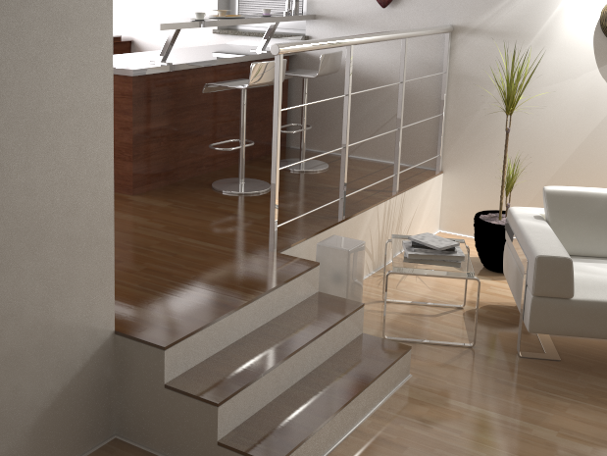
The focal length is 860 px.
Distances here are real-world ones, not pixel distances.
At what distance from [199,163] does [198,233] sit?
133 cm

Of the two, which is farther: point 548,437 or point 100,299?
point 548,437

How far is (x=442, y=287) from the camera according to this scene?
5.30 m

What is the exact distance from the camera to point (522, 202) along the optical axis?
6060 millimetres

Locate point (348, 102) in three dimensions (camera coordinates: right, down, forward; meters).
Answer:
(0.25, -0.71, 4.81)

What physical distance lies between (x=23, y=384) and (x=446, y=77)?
4007mm

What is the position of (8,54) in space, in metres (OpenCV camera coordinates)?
(-0.94, -0.55, 2.63)

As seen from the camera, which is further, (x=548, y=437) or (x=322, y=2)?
(x=322, y=2)

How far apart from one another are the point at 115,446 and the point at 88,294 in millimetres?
652

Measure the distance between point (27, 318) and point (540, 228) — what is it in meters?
2.71

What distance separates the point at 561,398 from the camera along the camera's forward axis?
4032mm

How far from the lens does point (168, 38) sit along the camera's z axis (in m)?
5.31

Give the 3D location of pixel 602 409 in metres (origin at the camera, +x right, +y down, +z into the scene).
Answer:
(1.30, 0.78, 3.96)

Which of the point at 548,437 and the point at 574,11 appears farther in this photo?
the point at 574,11

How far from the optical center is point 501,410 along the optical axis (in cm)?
389

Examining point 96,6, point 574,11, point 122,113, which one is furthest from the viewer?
point 574,11

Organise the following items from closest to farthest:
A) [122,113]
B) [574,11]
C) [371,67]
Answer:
[122,113], [574,11], [371,67]

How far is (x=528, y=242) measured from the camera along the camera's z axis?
4336 mm

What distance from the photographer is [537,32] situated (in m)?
5.72

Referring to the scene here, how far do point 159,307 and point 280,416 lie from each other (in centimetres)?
67

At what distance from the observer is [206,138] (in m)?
5.85

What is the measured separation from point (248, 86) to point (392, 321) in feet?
5.35

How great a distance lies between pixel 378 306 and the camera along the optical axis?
16.3ft
